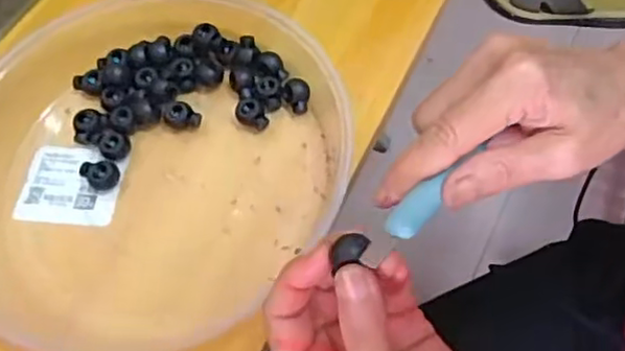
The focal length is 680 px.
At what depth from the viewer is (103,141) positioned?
17.44 inches

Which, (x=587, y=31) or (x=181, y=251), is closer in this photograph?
(x=181, y=251)

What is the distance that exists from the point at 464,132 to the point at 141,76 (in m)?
0.257

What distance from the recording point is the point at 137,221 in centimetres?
43.0

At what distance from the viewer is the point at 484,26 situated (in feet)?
3.480

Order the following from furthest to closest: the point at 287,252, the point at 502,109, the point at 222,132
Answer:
the point at 222,132, the point at 287,252, the point at 502,109

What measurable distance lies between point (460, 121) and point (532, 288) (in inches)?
9.48

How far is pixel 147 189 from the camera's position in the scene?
0.438 meters

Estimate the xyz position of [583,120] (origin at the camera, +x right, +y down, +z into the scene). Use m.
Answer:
(0.115, -0.023, 0.273)

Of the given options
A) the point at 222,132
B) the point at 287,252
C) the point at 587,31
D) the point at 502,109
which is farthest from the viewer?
the point at 587,31

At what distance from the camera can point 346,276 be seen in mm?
267

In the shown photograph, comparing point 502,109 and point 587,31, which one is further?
point 587,31

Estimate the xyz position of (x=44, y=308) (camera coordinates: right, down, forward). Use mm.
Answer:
(-147, 73, 410)

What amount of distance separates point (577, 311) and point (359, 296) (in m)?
0.244

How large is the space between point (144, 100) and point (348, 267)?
22.5 centimetres

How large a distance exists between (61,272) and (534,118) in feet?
0.952

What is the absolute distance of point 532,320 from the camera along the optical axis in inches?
17.84

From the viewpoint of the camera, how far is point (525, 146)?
0.909ft

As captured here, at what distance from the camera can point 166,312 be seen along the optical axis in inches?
15.82

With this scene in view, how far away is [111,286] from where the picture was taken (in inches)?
16.28

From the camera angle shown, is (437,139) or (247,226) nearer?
(437,139)

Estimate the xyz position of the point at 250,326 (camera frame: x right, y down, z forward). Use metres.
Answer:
(-0.033, 0.083, 0.392)

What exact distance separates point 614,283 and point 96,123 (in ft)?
1.158
